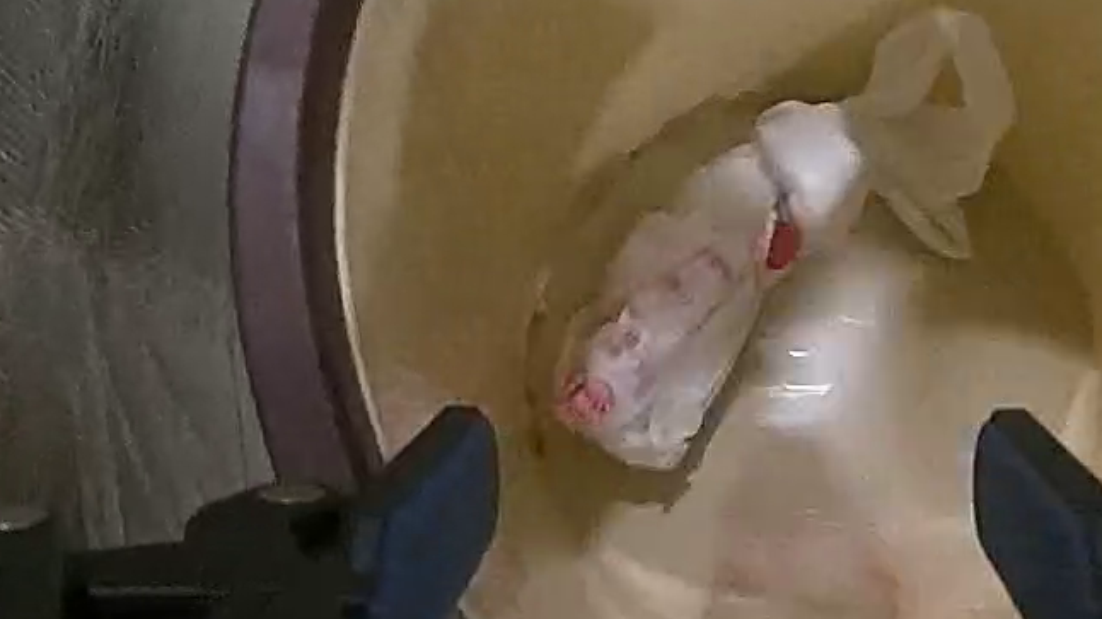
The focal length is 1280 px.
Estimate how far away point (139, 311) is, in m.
0.325
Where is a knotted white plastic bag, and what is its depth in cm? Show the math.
Location: (657, 340)
Edge pixels: (553, 409), (1009, 80)
Span in pixels = √((1009 - 553)² + (409 - 80)²) = 562 px
Actual span ≈ 17.3 cm
Distance = focal length · actual span / span in pixels = 1280 · 17.3 / 562 = 39.4 cm
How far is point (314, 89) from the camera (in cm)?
16.6
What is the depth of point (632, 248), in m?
0.399
